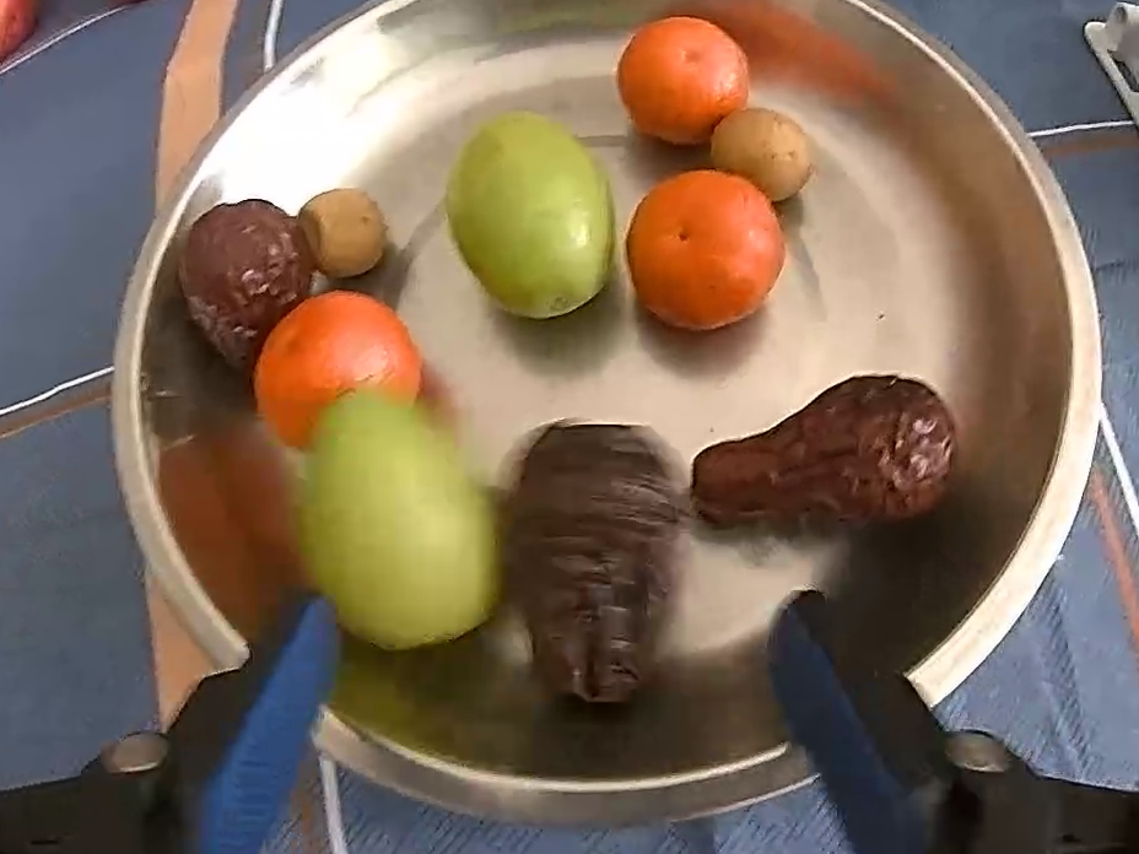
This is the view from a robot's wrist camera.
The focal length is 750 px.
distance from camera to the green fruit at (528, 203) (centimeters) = 16.0
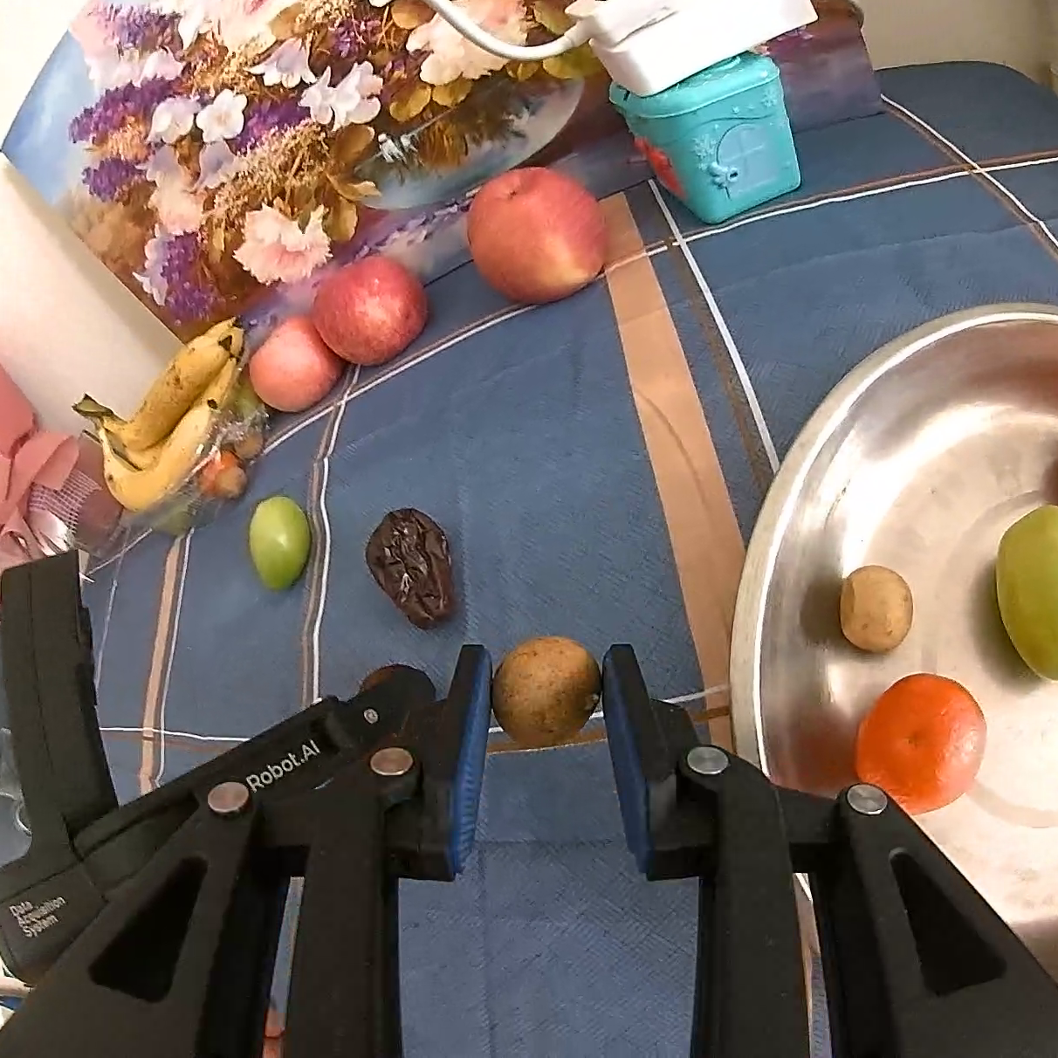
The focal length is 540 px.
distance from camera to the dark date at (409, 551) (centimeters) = 22.5
